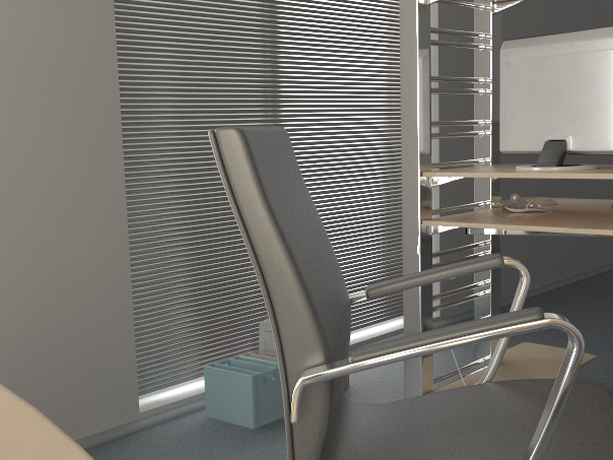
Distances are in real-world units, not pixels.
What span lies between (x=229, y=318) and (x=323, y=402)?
7.71ft

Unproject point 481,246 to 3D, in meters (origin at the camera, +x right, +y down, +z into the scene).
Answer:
(0.65, 0.06, 3.34)

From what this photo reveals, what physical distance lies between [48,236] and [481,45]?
165 cm

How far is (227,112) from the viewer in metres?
3.56

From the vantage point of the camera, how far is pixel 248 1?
3.63 meters

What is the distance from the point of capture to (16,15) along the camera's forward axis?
2.77 metres

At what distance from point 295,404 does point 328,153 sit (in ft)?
9.38

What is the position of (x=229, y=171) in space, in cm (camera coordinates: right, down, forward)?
(-11, -8, 127)

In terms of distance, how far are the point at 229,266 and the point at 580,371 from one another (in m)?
1.53

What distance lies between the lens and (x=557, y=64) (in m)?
2.80

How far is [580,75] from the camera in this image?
108 inches

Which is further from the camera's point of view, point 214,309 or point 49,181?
point 214,309

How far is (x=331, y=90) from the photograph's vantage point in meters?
4.05

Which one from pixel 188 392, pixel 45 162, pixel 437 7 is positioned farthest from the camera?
pixel 437 7

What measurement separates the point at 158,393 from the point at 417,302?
43.5 inches

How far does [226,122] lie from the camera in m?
3.56

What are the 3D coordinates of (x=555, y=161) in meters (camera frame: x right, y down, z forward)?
(0.76, -0.21, 2.78)

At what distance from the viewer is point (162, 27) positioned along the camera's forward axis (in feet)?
10.8

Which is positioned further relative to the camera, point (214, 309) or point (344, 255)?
point (344, 255)

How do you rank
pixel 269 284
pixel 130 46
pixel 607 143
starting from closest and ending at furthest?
pixel 269 284 < pixel 607 143 < pixel 130 46

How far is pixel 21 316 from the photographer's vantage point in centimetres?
282

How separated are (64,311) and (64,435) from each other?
2.08 metres

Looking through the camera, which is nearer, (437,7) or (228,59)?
(228,59)
